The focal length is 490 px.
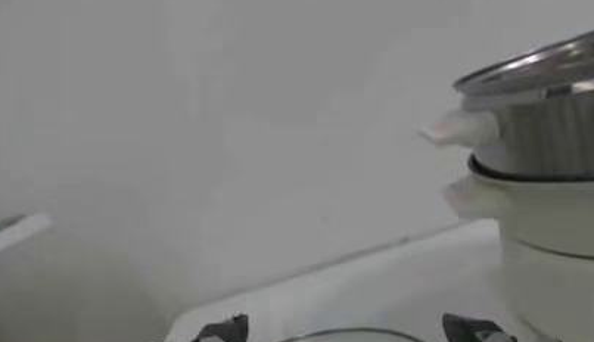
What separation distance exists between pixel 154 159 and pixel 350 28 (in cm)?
33.1

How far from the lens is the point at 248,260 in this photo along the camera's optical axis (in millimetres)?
728

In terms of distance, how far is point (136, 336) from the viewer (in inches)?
29.75

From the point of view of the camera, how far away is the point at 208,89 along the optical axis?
2.264 feet

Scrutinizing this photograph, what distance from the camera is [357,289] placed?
60.3 centimetres

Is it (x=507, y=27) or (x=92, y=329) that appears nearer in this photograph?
(x=507, y=27)

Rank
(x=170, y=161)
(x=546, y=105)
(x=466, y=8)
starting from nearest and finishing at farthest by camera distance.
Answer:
1. (x=546, y=105)
2. (x=466, y=8)
3. (x=170, y=161)

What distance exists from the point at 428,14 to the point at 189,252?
48.0cm

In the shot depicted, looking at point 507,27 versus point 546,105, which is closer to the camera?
point 546,105

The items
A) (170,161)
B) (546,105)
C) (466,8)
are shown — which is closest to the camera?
(546,105)

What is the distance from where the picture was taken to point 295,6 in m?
0.667

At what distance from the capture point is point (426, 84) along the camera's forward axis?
0.674 metres

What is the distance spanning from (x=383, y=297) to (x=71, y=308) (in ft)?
1.626

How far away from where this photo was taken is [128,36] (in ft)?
2.245

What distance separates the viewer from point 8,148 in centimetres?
71.6

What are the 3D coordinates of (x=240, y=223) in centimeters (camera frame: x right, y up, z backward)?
(-8.2, -7.8, -72.0)

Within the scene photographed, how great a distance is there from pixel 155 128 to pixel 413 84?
1.205 ft

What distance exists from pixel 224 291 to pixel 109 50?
37.9 centimetres

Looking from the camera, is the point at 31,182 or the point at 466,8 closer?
the point at 466,8

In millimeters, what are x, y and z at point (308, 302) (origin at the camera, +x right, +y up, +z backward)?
(15, -168, -607)

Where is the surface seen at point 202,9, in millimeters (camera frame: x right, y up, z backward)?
(-126, 215, -674)

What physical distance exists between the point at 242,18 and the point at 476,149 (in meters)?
0.405

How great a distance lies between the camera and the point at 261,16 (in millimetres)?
672
